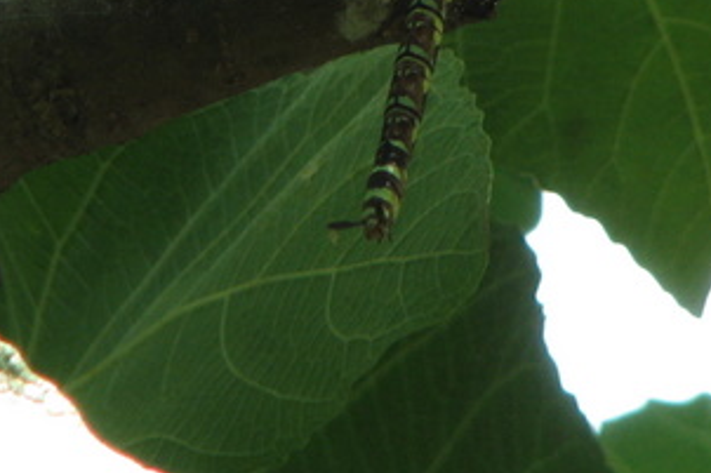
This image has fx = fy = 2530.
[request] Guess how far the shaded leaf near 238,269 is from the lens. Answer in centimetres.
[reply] Estimated at 25.7 centimetres.
